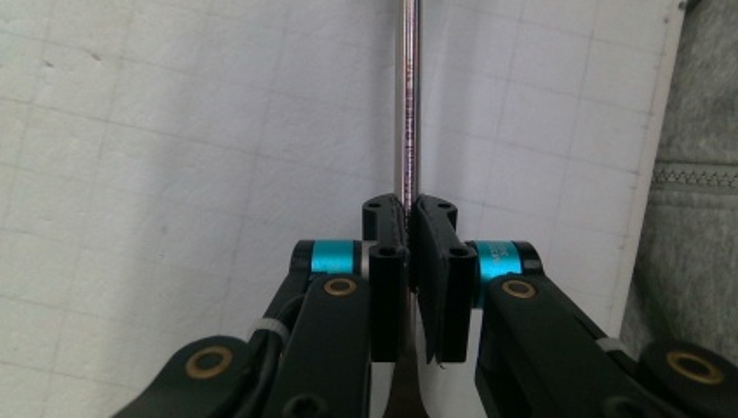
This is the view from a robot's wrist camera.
(1) Give me the range from the camera to the surface at x=481, y=194. Use centimetres.
Solution: 11.8
(2) need distance the surface at x=110, y=258 to the surface at x=549, y=20
Use centimetres.
Solution: 15.6
(3) what is distance of the surface at x=533, y=225 to the camera
Use centimetres.
Solution: 11.9
(4) Check which of the surface at x=315, y=255 and the surface at x=549, y=20 is farther from the camera.
Solution: surface at x=549, y=20
(5) How far off is the surface at x=110, y=258 from whoever took this picture? Use centimetres.
Solution: 11.6
(6) How long would a straight line from the surface at x=533, y=225 to the surface at x=462, y=370 be? Use centimetres.
Solution: 4.9
